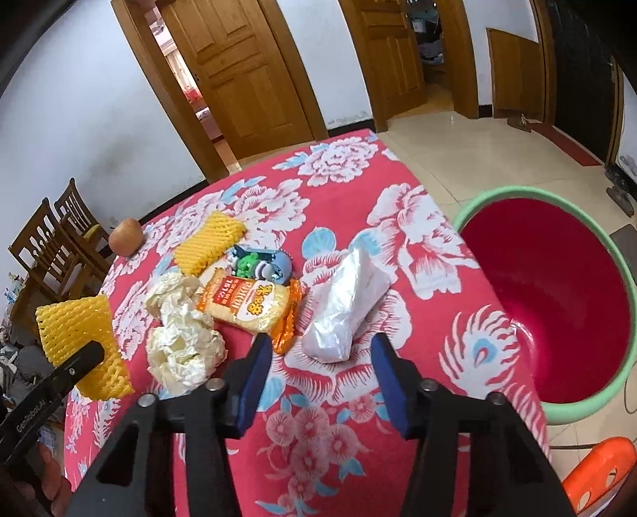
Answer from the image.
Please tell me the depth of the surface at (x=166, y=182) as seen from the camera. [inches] roughly 62.6 inches
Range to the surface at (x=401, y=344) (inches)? roughly 5.4 inches
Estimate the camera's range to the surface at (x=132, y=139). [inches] roughly 47.8 inches
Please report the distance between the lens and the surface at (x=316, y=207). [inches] roughly 9.6 inches
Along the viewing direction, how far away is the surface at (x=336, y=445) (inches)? roughly 4.4 inches
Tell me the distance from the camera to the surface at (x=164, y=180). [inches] roughly 61.9 inches
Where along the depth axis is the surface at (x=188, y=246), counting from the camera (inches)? roughly 9.7 inches
